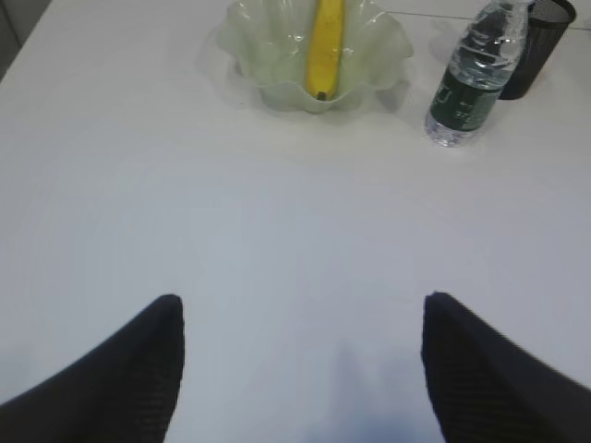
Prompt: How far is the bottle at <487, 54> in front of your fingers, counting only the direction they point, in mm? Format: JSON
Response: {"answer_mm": 337}

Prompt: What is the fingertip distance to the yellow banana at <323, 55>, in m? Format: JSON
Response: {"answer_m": 0.441}

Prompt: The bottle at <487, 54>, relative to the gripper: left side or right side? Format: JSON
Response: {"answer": "right"}

